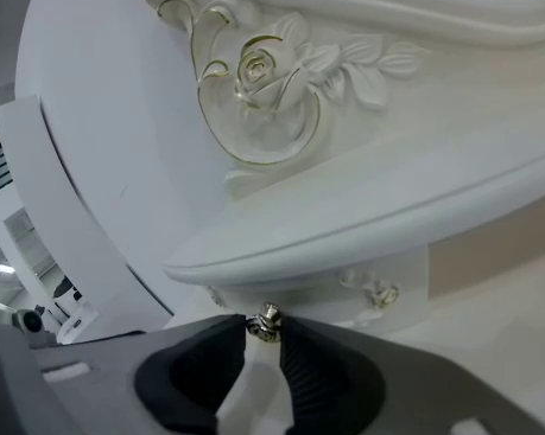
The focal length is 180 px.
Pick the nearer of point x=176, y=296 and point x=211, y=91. Point x=211, y=91.
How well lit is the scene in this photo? Brightly and evenly lit
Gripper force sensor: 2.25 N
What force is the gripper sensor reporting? The gripper force sensor reports 2.25 N.
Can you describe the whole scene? A wide-angle view shows ornate white furniture with a carved rose, leaves and scrolls trimmed in gold. At the bottom, a grey gripper with black fingertips reaches a small metallic knob beneath a curved white ledge. Part of a bright room is visible in the background on the left.
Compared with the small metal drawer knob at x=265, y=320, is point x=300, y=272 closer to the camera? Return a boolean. True
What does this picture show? A gripper with two black fingertips is at a small metallic knob on a white piece of furniture with ornate carved decoration.
